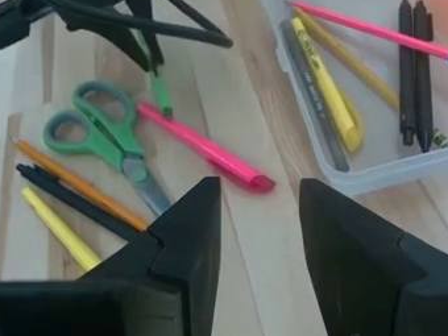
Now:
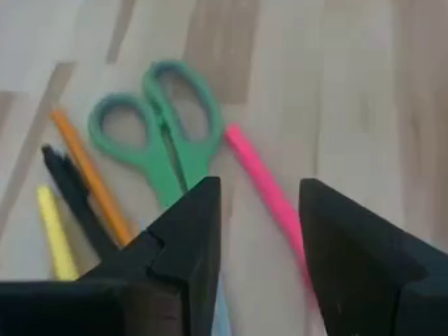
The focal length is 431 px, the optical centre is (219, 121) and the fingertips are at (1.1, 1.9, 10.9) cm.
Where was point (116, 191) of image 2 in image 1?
[77, 170]
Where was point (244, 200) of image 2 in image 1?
[163, 143]
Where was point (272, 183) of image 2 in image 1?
[180, 128]
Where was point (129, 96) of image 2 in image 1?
[66, 113]
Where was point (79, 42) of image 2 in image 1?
[20, 99]
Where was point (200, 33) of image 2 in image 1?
[103, 62]
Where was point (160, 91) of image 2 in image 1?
[86, 102]
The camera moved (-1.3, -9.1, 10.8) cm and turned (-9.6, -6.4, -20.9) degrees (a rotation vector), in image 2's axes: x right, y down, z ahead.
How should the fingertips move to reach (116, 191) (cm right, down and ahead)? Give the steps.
In image 1: (77, 170)
Lens distortion: small
With the camera's turn undone = (77, 170) rotated by (9.6, 6.4, 20.9) degrees = (132, 55)
Parallax in y = 55 - 191 = -136 px
Pixels from centre = 55 - 121 = -66 px
Depth = (focal length * move down - pixels from centre * move ahead) / parallax = (431 * (-9.1) - (-66) * 10.8) / (-136) = (-3922.1 - (-712.8)) / (-136) = -3209.3 / (-136) = 23.6 cm
Right of the camera = (x - centre x) * depth / focal length = (116 - 219) * 23.6 / 431 = -5.6 cm
Down from the camera = (y - centre y) * depth / focal length = (191 - 121) * 23.6 / 431 = 3.8 cm
From the fingertips = (right, down, depth) - fingertips = (-5.6, 3.8, 23.6) - (1.1, 1.9, 10.9) = (-6.7, 1.9, 12.7) cm
Would the fingertips close on that exact spot? no
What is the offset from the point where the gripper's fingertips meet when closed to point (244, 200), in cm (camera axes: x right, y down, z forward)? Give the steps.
In image 1: (163, 143)
Lens distortion: small
With the camera's turn undone = (163, 143) rotated by (9.6, 6.4, 20.9) degrees = (219, 59)
Parallax in y = 59 - 200 = -141 px
Pixels from centre = 59 - 121 = -62 px
Depth = (focal length * move down - pixels from centre * move ahead) / parallax = (431 * (-9.1) - (-62) * 10.8) / (-141) = (-3922.1 - (-669.6)) / (-141) = -3252.5 / (-141) = 23.1 cm
Right of the camera = (x - centre x) * depth / focal length = (244 - 219) * 23.1 / 431 = 1.3 cm
Down from the camera = (y - centre y) * depth / focal length = (200 - 121) * 23.1 / 431 = 4.2 cm
From the fingertips = (right, down, depth) - fingertips = (1.3, 4.2, 23.1) - (1.1, 1.9, 10.9) = (0.2, 2.3, 12.2) cm
Would the fingertips close on that exact spot? no
